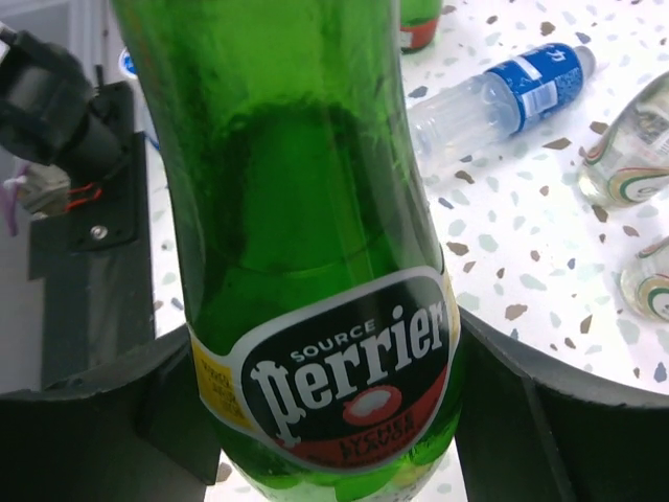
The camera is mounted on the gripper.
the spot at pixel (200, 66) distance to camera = 6.3cm
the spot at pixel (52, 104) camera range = 32.3cm
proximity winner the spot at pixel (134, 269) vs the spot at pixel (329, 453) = the spot at pixel (329, 453)
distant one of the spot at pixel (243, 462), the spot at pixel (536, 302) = the spot at pixel (536, 302)
